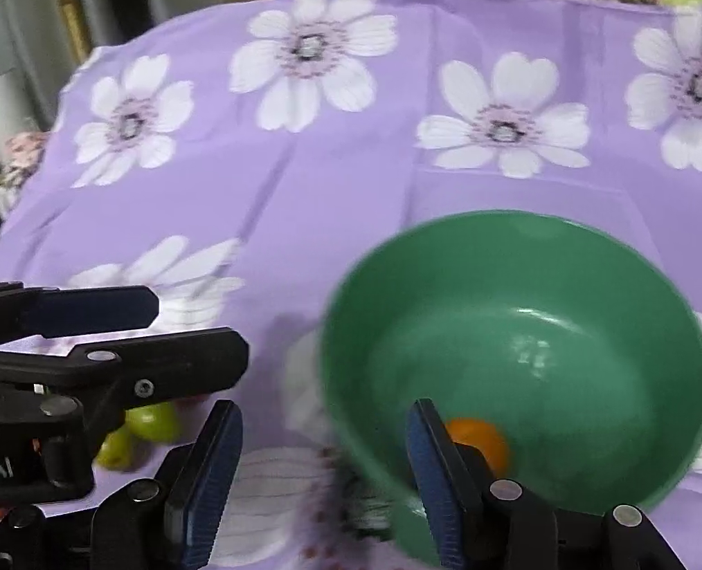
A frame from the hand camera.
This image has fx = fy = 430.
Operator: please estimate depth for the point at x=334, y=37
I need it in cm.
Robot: Maybe 54.3 centimeters.
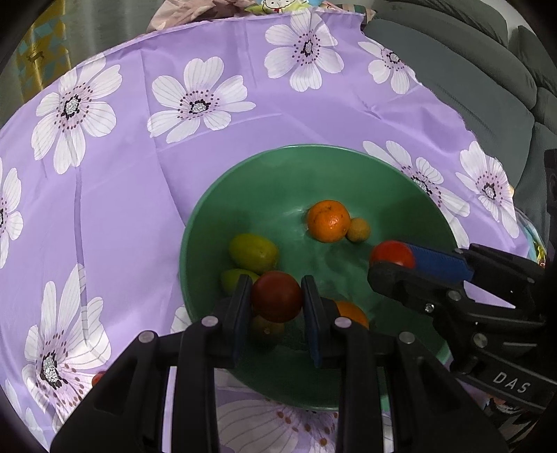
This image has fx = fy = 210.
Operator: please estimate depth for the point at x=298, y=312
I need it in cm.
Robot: Maybe 11.0 centimeters.
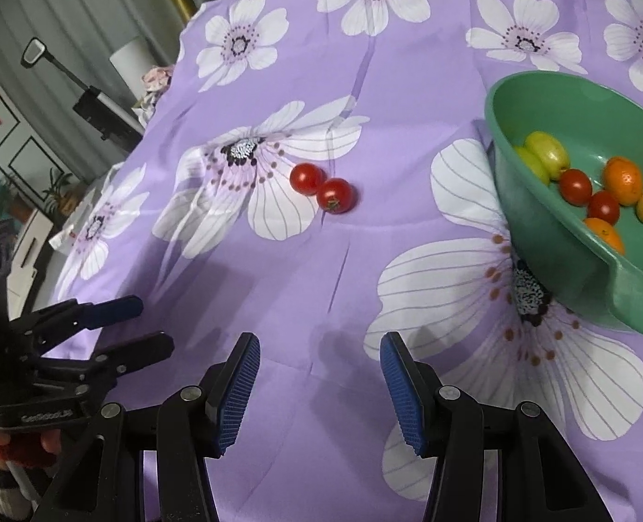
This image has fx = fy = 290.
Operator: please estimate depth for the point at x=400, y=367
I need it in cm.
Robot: Maybe 8.9 centimeters.
